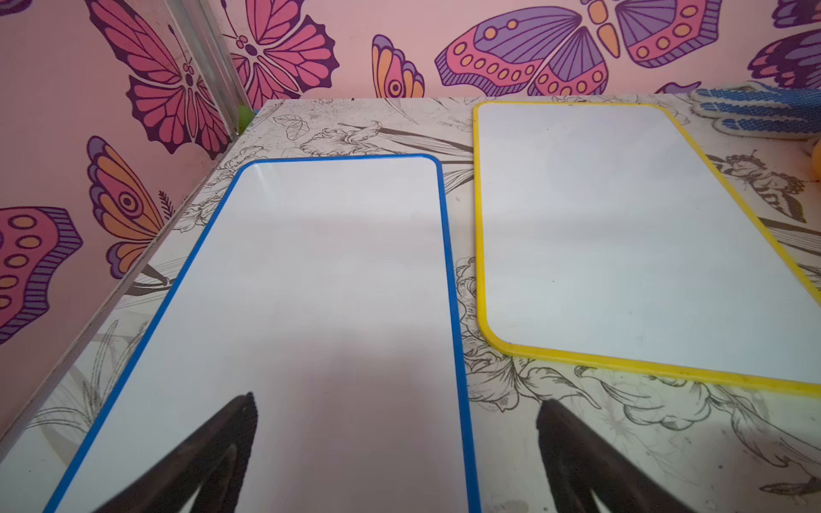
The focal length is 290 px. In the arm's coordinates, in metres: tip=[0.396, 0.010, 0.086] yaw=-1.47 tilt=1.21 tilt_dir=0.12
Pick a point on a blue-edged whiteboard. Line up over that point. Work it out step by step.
Blue-edged whiteboard: pixel (320, 288)
Going straight down, the gripper lands at: (404, 455)
Gap right in the picture ≈ -0.061 m
Gap up in the picture ≈ 0.097 m
Picture right, in the arm's axes = (cos(yaw), sin(yaw)) = (cos(-1.47), sin(-1.47)) = (0.101, -0.995)
Picture up, in the arm's axes = (-sin(yaw), cos(yaw)) = (0.995, 0.101)
Move = gap right * picture right + gap up * picture up = -0.061 * (0.101, -0.995) + 0.097 * (0.995, 0.101) = (0.090, 0.070) m
New position = tip + move = (0.396, 0.010) + (0.090, 0.070) = (0.486, 0.080) m
Distance to move = sqrt(0.090^2 + 0.070^2) = 0.114 m
Lined up already (within 0.02 m)? 0.114 >= 0.02, so no
